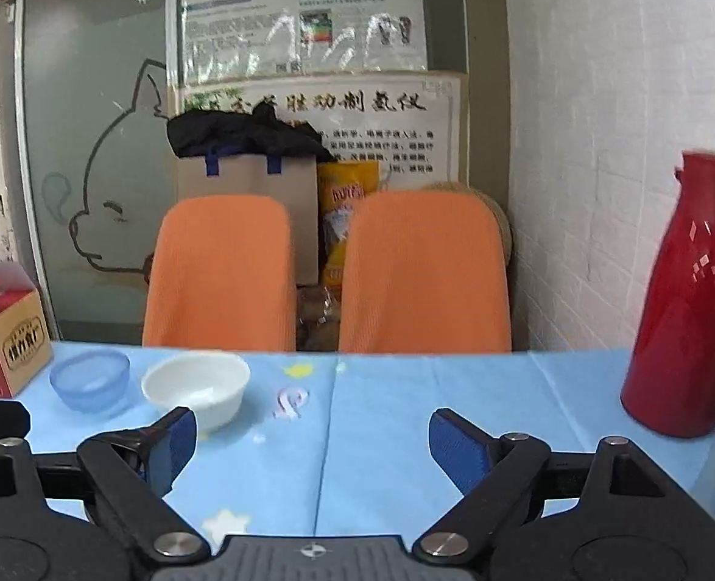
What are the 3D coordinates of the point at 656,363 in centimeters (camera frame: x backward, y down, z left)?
(-41.2, 7.5, -32.6)

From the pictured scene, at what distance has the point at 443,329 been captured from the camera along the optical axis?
1007 millimetres

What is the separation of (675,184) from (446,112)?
909 mm

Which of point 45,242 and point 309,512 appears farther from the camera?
point 45,242

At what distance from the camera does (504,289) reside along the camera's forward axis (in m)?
1.00

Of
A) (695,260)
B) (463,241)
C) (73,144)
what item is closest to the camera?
(695,260)

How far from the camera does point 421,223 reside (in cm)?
101.0

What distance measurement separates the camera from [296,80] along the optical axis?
1321 mm

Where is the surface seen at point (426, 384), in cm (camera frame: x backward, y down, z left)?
(-52.6, 11.0, -8.2)

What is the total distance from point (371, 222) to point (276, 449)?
0.68 m

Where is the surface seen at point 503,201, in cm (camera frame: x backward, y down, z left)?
(-141.7, -29.0, -47.8)

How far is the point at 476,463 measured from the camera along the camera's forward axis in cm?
10.1

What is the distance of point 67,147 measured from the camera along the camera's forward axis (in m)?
1.43

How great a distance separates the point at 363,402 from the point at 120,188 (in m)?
1.41

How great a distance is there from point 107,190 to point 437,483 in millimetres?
1596

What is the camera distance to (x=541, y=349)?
1.11 metres

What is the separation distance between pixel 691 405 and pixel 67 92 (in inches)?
77.14

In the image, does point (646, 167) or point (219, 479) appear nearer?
point (219, 479)

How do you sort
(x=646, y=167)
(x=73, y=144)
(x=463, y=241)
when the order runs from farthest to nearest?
(x=73, y=144) > (x=463, y=241) > (x=646, y=167)

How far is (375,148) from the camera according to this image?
1.39 meters

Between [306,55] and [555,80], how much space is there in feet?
2.50

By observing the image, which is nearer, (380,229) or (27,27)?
(380,229)

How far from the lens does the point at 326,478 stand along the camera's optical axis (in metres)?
0.38
